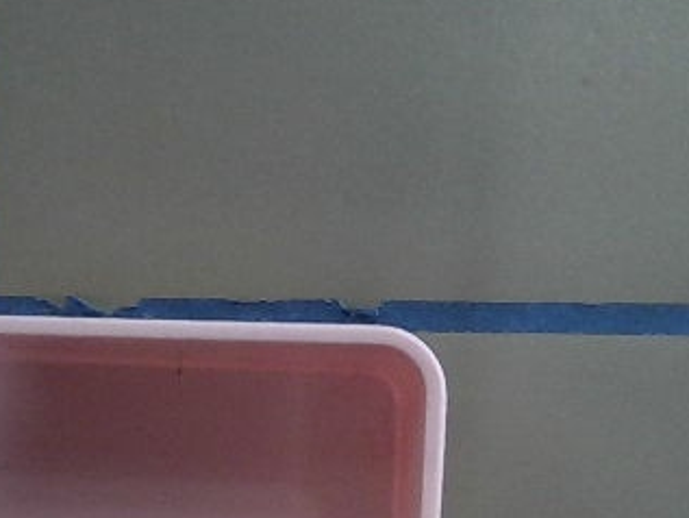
Point (x=637, y=516) and point (x=614, y=275): distance?
A. 8 cm
B. 11 cm
C. 17 cm
Answer: A
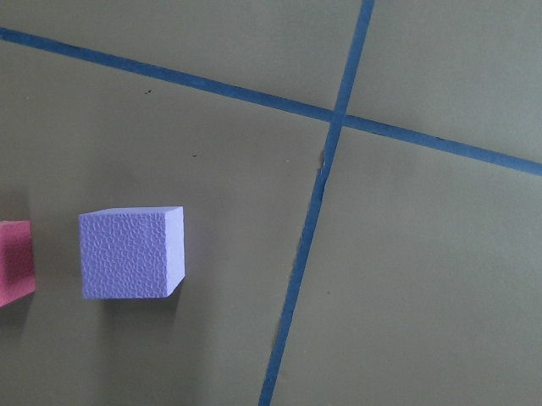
Point (x=210, y=25) and point (x=365, y=155): distance?
A. 9 cm
B. 17 cm
Answer: B
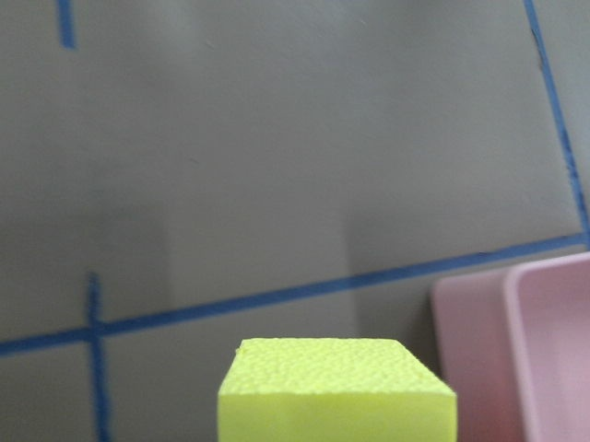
Point (x=548, y=135) and point (x=139, y=74): distance?
A. 57 cm
B. 35 cm
C. 13 cm
D. 21 cm
Answer: B
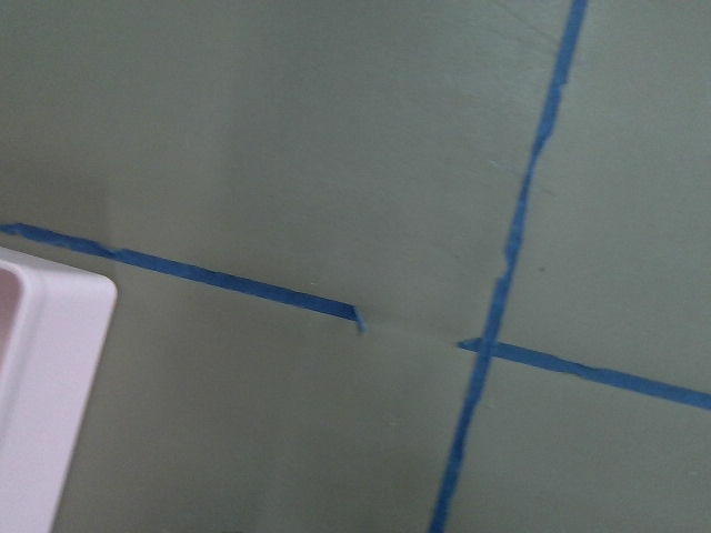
Point (x=29, y=239) and point (x=17, y=130): distance?
A. 8 cm
B. 5 cm
C. 13 cm
Answer: A
